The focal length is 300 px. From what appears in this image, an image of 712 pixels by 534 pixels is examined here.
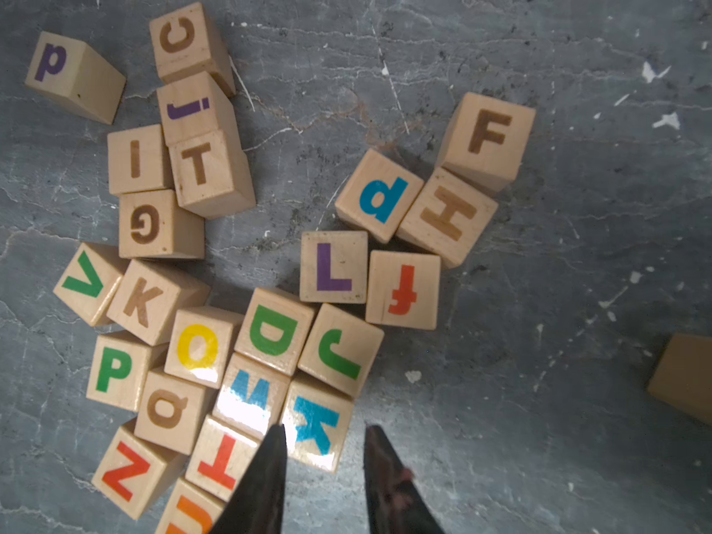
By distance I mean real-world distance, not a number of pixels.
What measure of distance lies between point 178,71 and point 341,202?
10.3cm

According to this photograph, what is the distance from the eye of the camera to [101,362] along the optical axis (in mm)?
135

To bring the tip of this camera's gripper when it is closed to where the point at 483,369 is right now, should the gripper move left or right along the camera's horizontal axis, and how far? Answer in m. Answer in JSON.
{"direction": "right", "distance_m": 0.071}

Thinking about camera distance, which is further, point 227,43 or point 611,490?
point 227,43

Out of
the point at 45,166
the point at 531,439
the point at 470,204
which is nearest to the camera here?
the point at 470,204

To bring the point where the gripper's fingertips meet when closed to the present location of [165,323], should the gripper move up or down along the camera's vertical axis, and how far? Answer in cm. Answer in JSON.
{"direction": "up", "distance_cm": 2.6}

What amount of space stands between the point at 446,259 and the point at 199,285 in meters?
0.125

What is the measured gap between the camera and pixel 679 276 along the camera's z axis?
0.154m

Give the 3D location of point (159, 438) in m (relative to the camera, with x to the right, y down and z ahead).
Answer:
(-0.092, 0.075, 0.131)

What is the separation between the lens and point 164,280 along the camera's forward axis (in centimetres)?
13.5

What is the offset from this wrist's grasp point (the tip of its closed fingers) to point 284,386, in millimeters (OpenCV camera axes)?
(-25, -1, 36)

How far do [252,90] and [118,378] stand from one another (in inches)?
6.26

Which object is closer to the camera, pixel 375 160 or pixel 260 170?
pixel 375 160

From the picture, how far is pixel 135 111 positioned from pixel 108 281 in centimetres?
10.3

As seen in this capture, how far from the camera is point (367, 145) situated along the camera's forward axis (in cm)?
16.4

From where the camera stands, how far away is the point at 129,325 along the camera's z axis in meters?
0.135

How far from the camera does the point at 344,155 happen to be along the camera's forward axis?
0.539 feet

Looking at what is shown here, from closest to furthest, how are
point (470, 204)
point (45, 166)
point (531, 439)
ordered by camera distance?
point (470, 204) → point (531, 439) → point (45, 166)

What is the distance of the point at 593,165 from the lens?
159 millimetres

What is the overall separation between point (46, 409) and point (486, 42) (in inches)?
12.61

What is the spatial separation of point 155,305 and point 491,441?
174mm

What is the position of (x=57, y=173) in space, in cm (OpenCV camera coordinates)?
(-19.0, -5.5, 17.3)

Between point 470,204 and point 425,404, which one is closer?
point 470,204

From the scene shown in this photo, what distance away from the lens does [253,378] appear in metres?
0.131

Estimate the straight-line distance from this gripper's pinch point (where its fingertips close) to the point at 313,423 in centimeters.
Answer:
3.8

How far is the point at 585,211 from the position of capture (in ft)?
0.517

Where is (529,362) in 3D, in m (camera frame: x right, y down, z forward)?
(0.084, 0.043, 0.155)
